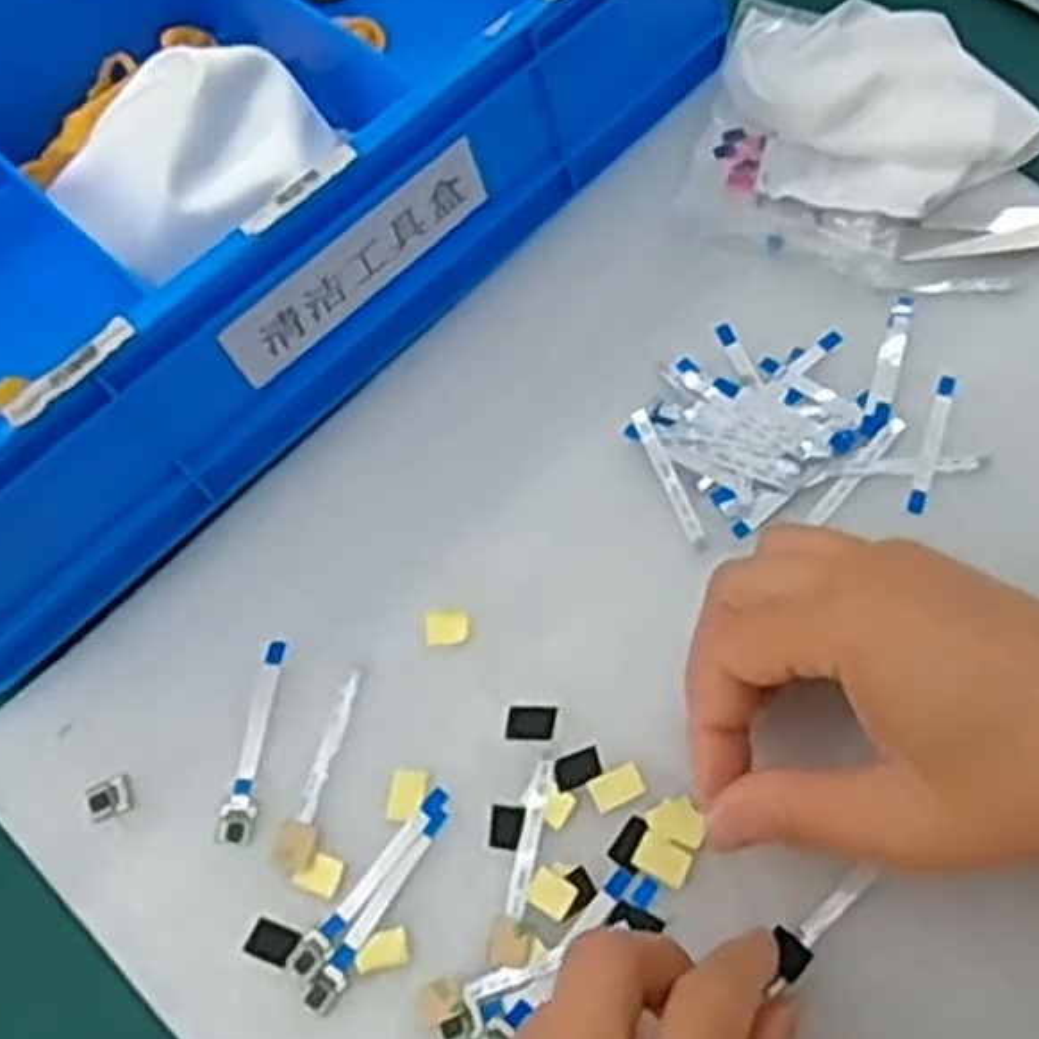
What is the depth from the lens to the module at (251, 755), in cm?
37.3
